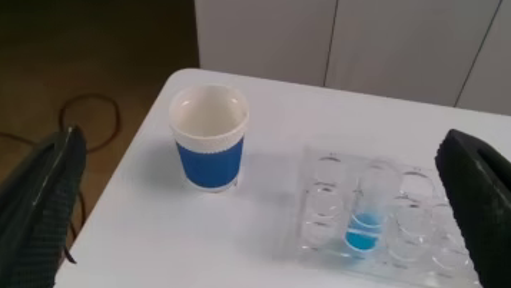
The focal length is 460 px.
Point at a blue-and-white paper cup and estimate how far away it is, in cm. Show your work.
Pixel: (208, 109)
Edges: (208, 85), (208, 191)
Apparent size = 191 - 85 = 106 px
True size ≈ 10.8 cm
Distance from the camera = focal length · true size / apparent size = 460 · 10.8 / 106 = 46.9 cm
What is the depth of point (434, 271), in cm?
40.4
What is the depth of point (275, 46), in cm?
133.0
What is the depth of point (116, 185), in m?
0.50
